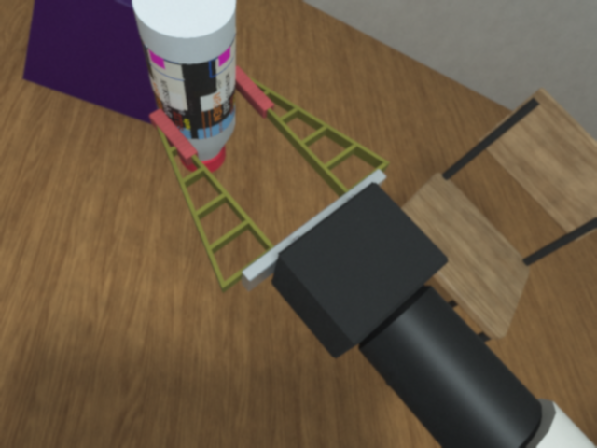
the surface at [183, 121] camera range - 24.3 centimetres
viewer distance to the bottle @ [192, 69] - 20.7 centimetres
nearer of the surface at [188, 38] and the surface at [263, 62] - the surface at [188, 38]
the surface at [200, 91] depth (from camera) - 22.2 centimetres
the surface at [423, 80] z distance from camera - 312.0 centimetres
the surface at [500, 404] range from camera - 18.8 centimetres
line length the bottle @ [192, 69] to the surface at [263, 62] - 215.0 centimetres
